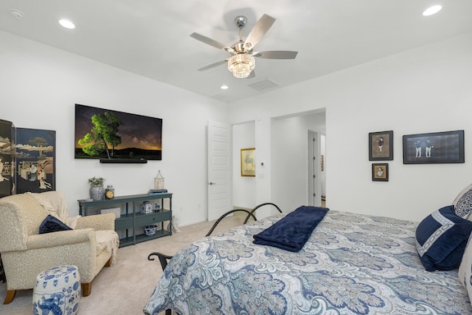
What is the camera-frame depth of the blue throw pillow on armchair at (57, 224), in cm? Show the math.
Opposite edges: (38, 233), (72, 228)
Physical size across the line of sight ~ 34.2 cm
Size in pixels = sqrt((72 - 38)**2 + (233 - 228)**2) = 34 px
Focal length ~ 220 px
Depth = focal length * physical size / size in pixels = 220 * 34.2 / 34 = 221.3 cm
